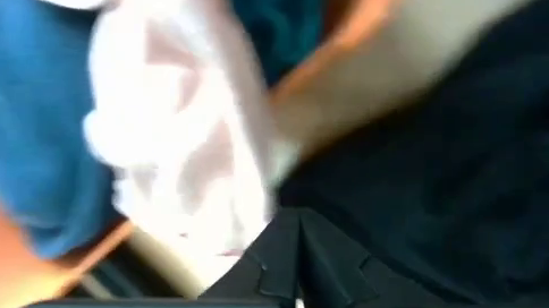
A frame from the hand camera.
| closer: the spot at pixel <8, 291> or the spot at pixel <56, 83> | spot at pixel <56, 83> |
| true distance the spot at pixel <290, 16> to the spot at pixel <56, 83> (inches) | 3 |
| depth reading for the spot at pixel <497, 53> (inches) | 5 |
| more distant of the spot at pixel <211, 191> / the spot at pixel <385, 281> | spot at pixel <211, 191> |
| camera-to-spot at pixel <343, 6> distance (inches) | 5 |
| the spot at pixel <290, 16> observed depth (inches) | 5 |
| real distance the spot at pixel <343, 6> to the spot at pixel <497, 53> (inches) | 2 |
